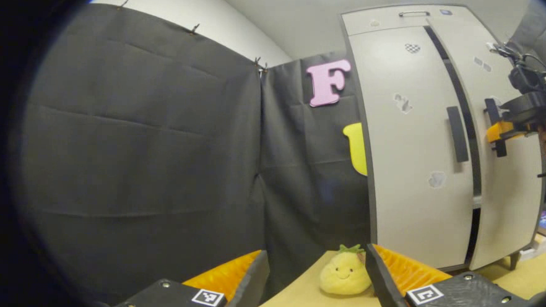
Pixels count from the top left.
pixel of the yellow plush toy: column 343, row 274
